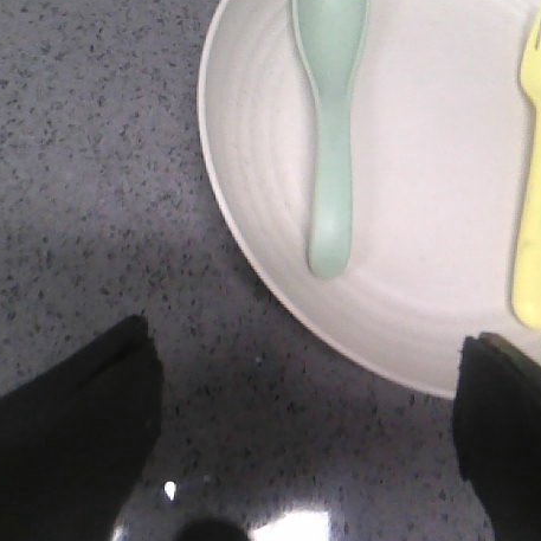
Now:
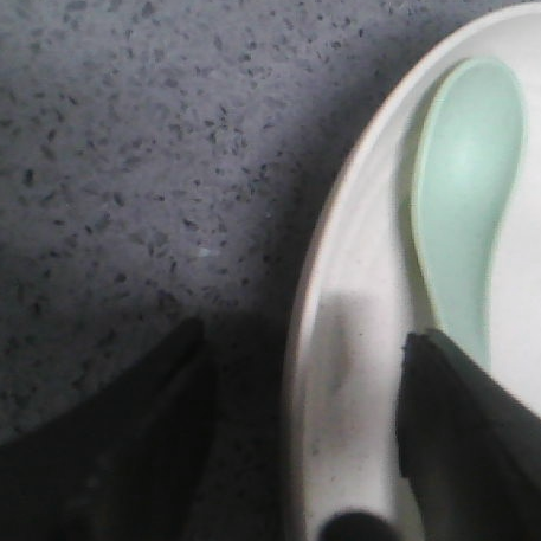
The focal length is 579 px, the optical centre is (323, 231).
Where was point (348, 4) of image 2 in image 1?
out of view
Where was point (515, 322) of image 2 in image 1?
[402, 103]
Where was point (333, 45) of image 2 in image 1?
out of view
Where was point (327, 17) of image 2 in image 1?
out of view
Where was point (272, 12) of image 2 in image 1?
out of view
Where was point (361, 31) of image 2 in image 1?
out of view
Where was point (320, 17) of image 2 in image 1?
out of view
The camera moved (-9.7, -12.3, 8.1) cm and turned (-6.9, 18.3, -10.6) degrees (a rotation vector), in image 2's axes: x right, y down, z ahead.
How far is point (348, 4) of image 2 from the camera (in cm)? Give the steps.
Same point in image 1: out of view, so can't triangulate
Depth ≈ 17.0 cm
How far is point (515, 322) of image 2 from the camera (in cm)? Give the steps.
Same point in image 1: (402, 103)
Lens distortion: small
With the camera's turn undone = (402, 103) rotated by (6.9, -18.3, 10.6) degrees = (246, 27)
Parallax in y = 27 - 322 = -295 px
Pixels from centre = 27 - 231 = -204 px
Depth = (focal length * move down - pixels from centre * move ahead) / parallax = (579 * (-12.3) - (-204) * 8.1) / (-295) = (-7121.7 - (-1652.4)) / (-295) = -5469.3 / (-295) = 18.5 cm
